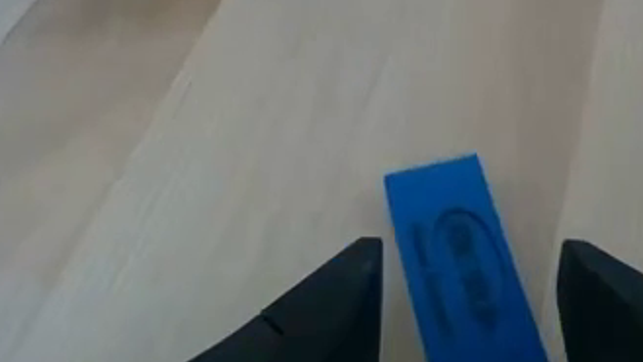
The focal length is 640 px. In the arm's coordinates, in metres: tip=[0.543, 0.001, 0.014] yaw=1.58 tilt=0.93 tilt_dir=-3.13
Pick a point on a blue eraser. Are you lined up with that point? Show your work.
Blue eraser: pixel (466, 292)
Going straight down, the gripper lands at: (470, 296)
Offset right in the picture ≈ -0.001 m
Offset up in the picture ≈ 0.001 m
Picture right, in the arm's axes = (cos(yaw), sin(yaw)) = (cos(1.58), sin(1.58)) = (-0.009, 1.000)
Picture up, in the arm's axes = (-sin(yaw), cos(yaw)) = (-1.000, -0.009)
Move = offset right · picture right + offset up · picture up = -0.001 · (-0.009, 1.000) + 0.001 · (-1.000, -0.009) = (-0.001, -0.001) m
Target = tip + move = (0.543, 0.001) + (-0.001, -0.001) = (0.542, 0.000) m
Length of the move = √((-0.001)² + (-0.001)²) = 0.001 m
Lined up (within 0.02 m)? 0.001 < 0.02, so yes
